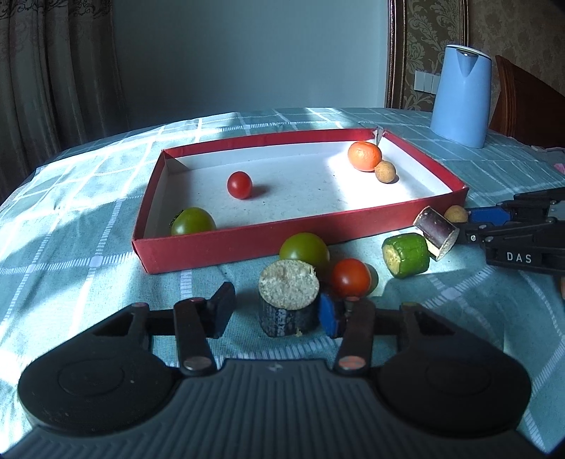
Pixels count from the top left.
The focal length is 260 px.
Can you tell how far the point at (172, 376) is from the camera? 5.3 cm
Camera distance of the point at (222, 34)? 90.3 cm
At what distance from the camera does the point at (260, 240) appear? 18.5 cm
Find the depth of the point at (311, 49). 93.8 cm
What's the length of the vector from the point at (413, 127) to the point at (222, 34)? 89.0 cm
